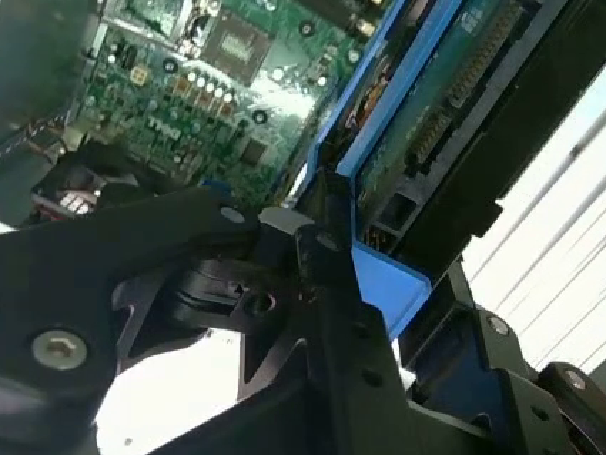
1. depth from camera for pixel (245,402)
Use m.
0.08 m
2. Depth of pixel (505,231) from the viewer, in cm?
49 cm
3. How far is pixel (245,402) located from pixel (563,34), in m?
0.09 m
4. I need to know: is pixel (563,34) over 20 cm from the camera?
no
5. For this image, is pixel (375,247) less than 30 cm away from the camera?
yes
